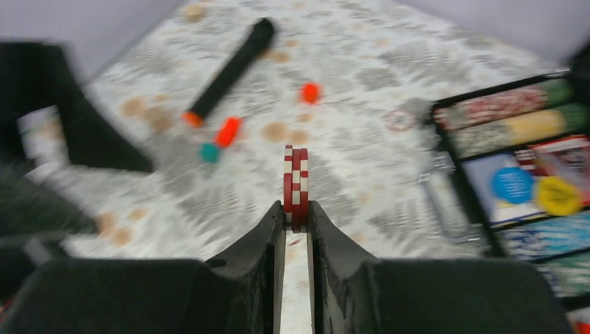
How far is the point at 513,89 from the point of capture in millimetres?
431

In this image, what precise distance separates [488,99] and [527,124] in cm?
5.8

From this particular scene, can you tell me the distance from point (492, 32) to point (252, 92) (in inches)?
17.08

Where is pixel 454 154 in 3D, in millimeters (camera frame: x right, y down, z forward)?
(210, -21, 402)

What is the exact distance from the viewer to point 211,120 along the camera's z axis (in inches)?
20.47

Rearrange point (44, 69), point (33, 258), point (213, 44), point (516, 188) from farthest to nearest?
point (213, 44)
point (33, 258)
point (516, 188)
point (44, 69)

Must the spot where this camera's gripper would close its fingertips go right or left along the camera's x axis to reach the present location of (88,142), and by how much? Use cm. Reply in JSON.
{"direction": "left", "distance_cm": 17.2}

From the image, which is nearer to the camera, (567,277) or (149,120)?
(567,277)

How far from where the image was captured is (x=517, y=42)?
1.667 feet

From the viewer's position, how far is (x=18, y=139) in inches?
8.93

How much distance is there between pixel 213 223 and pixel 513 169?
1.373 feet

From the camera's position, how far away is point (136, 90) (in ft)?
1.869

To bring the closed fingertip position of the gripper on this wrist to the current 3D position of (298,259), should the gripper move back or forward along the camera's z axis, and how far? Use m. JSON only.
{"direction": "forward", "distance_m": 0.258}

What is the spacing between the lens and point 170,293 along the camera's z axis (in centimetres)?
3.1

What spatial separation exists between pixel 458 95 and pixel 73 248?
62.5 cm

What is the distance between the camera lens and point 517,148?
40.9 centimetres

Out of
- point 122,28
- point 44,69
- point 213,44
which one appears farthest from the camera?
point 122,28

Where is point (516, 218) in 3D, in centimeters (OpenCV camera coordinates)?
(27.2, 5.9, 37.1)

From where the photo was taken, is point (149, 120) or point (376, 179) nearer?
point (376, 179)

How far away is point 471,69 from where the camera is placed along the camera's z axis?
1.651 feet

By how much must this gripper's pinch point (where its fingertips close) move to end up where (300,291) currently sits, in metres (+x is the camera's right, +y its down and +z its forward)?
(0.004, 0.139, 0.242)

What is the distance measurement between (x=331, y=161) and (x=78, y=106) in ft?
1.056

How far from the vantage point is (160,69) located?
584 mm

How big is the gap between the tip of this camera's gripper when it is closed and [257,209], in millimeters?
304

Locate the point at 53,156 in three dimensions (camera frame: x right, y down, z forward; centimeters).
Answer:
(-43.4, -2.4, 52.8)

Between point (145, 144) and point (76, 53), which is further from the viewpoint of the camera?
point (76, 53)

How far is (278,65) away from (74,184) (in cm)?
40.7
